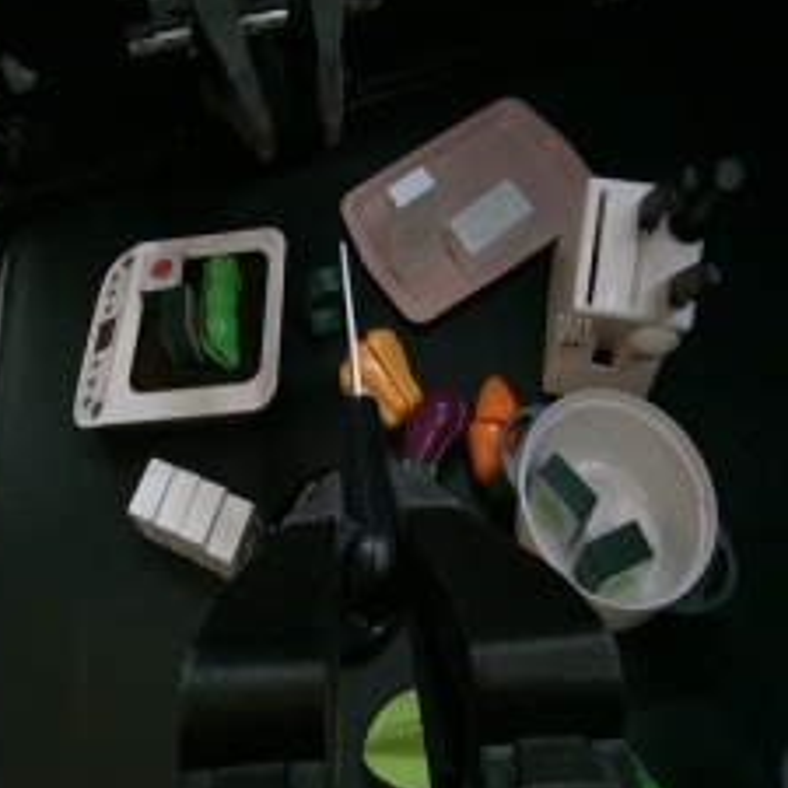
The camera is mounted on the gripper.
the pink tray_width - 147 millimetres
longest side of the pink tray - 223 millimetres
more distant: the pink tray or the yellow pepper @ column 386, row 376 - The pink tray
